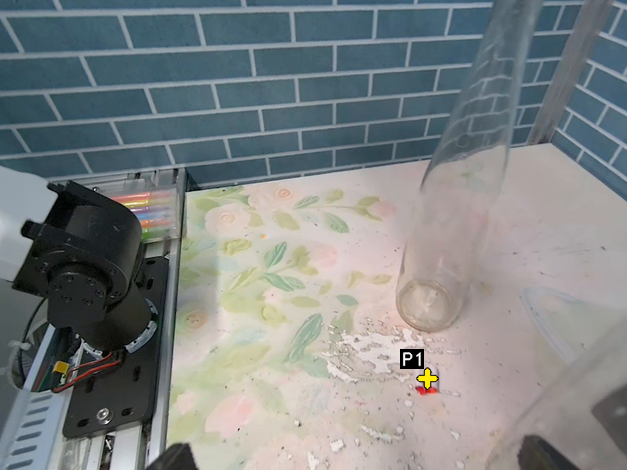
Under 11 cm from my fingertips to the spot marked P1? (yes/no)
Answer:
no
